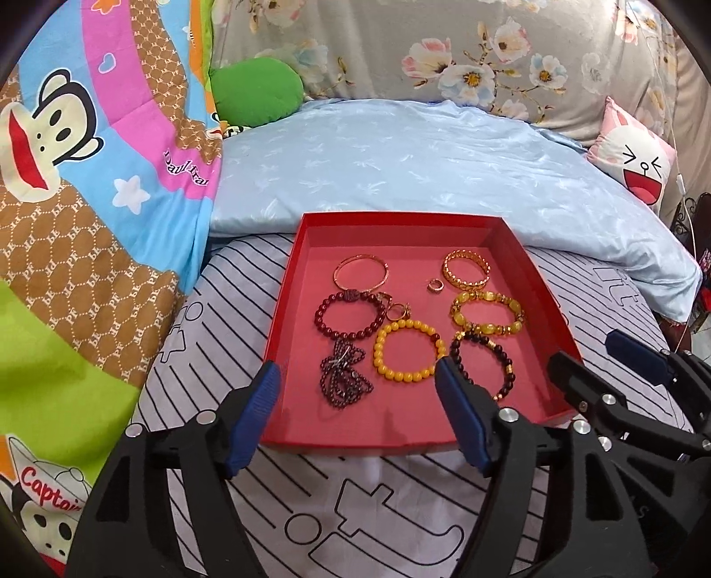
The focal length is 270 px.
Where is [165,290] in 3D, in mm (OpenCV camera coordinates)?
(-219, 1, 261)

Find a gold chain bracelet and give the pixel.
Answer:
(467, 269)

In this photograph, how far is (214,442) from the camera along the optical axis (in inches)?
2.50

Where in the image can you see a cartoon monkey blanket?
(89, 177)

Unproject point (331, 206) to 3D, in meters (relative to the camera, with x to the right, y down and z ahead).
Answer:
(-0.030, -0.100, 0.324)

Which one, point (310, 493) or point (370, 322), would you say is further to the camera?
point (370, 322)

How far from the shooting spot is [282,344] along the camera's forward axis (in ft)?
0.68

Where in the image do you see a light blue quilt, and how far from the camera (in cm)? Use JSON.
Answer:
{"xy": [422, 160], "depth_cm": 44.4}

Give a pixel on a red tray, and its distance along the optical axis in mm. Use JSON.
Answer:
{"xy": [284, 337], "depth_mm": 215}

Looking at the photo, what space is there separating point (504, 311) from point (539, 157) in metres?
0.60

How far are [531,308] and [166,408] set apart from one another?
356mm

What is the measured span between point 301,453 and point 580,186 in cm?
73.6

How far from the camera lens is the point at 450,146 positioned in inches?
20.34

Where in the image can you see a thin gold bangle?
[361, 272]

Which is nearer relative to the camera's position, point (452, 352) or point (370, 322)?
point (452, 352)

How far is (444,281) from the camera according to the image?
285 mm

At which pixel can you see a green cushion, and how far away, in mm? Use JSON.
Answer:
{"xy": [255, 90], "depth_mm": 649}

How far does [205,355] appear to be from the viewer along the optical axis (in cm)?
22.5

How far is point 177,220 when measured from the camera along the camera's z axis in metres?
0.32

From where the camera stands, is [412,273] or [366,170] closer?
[412,273]

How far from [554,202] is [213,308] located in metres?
0.54

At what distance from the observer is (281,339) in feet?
0.68

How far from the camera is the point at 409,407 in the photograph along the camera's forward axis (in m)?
0.19
